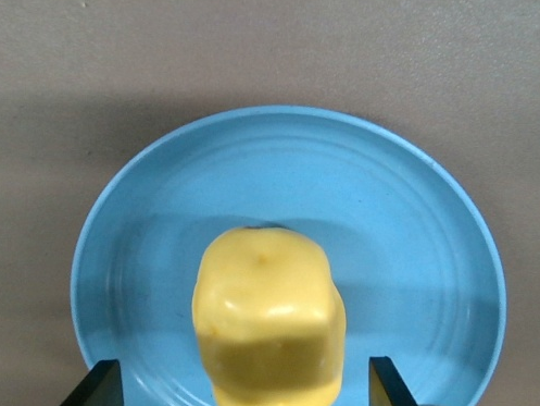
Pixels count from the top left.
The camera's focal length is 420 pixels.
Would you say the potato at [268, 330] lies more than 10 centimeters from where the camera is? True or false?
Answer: True.
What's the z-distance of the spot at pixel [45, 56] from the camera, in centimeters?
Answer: ~19.5 centimeters.
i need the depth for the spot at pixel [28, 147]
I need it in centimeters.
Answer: ~20.7 centimeters.
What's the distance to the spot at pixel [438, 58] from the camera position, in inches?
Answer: ~7.0 inches.
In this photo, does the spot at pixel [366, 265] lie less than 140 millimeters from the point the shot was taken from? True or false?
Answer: False.
